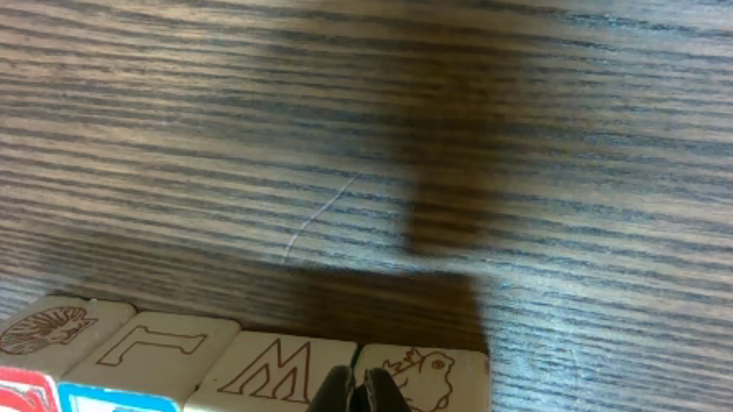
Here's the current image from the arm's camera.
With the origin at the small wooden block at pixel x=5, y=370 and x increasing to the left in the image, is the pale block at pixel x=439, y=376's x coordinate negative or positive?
negative

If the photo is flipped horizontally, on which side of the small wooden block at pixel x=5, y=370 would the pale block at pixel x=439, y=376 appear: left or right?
left

